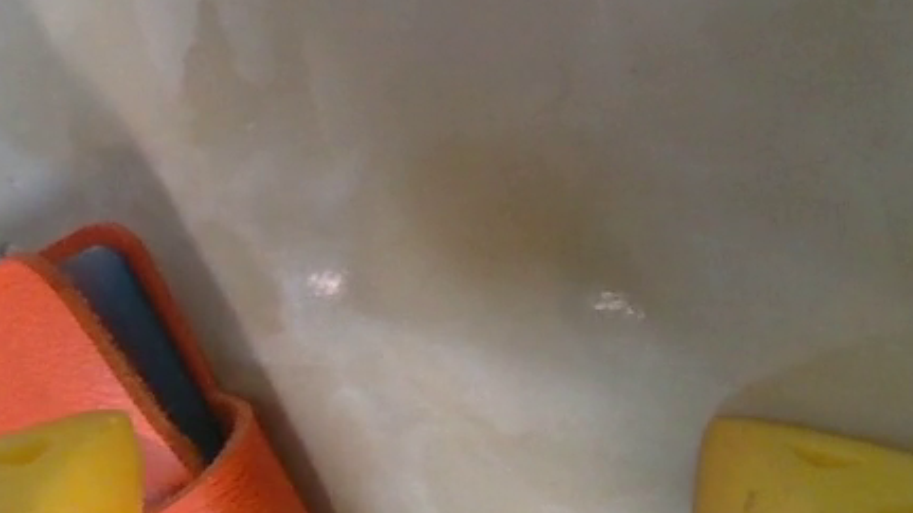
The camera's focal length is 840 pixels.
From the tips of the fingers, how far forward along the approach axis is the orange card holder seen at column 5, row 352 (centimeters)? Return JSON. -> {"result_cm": 1.9}
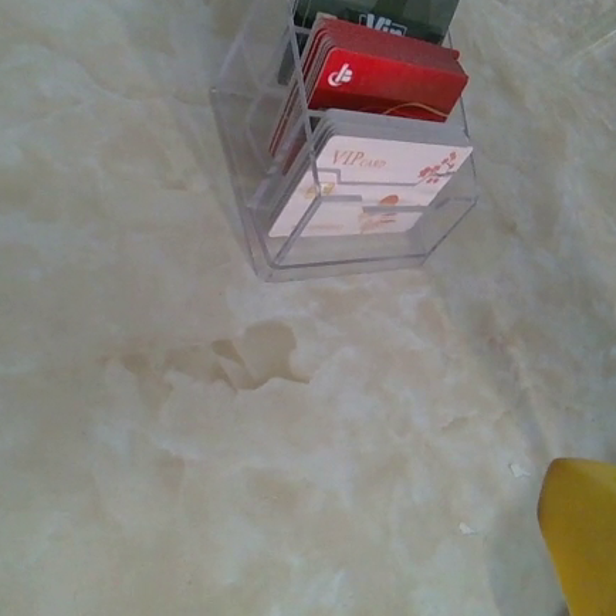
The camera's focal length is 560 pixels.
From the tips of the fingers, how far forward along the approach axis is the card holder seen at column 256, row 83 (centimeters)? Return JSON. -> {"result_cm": 18.8}
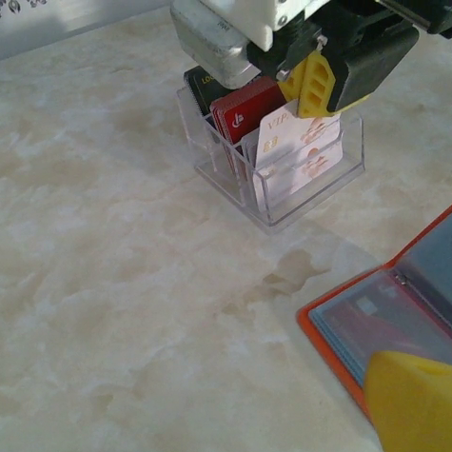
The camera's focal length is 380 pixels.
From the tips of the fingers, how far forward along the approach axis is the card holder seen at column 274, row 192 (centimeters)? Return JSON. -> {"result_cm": 19.0}
